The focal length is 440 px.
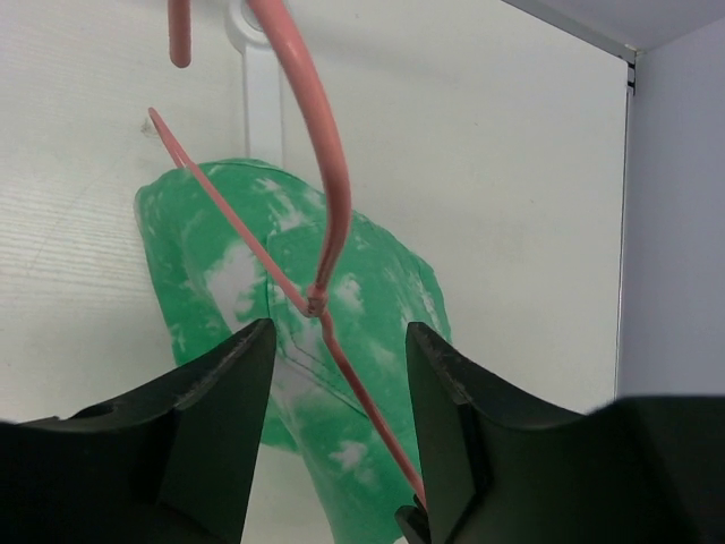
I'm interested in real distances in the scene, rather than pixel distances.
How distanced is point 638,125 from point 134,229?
711 mm

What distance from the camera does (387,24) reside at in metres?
0.469

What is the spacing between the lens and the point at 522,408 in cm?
7.5

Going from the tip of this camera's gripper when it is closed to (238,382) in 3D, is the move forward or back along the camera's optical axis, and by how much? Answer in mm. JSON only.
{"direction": "back", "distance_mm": 48}

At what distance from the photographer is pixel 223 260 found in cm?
24.2

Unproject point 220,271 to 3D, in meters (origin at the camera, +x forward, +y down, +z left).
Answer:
(0.242, -0.004, 0.076)

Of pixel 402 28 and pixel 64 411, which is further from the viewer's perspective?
pixel 402 28

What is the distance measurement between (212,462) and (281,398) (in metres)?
0.145

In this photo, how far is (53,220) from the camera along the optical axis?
0.337m

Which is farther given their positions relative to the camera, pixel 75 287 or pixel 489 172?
pixel 489 172

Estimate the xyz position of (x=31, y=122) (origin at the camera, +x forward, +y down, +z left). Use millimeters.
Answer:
(332, -119, 249)

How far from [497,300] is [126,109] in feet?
1.401

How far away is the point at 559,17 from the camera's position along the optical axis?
23.03 inches

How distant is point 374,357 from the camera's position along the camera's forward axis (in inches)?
8.96

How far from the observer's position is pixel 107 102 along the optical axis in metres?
0.354

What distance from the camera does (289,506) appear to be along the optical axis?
0.413 m

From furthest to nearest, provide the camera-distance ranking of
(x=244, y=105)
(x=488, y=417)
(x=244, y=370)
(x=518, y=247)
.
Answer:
(x=518, y=247) → (x=244, y=105) → (x=244, y=370) → (x=488, y=417)

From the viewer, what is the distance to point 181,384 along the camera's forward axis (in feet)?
0.293

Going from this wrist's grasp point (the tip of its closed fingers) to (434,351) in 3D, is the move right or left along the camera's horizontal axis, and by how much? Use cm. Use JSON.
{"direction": "right", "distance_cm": 2.5}

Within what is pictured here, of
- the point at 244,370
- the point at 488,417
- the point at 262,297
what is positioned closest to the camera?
the point at 488,417

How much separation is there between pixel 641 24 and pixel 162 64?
2.102ft

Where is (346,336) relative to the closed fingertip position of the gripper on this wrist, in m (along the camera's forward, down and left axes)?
(0.076, 0.012, 0.001)

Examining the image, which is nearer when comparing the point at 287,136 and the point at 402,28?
the point at 287,136

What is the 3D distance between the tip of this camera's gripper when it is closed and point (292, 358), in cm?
8.1

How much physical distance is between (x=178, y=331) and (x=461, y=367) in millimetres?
296

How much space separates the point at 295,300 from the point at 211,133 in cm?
23.6

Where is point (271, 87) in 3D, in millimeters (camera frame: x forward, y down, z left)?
(393, -171, 78)
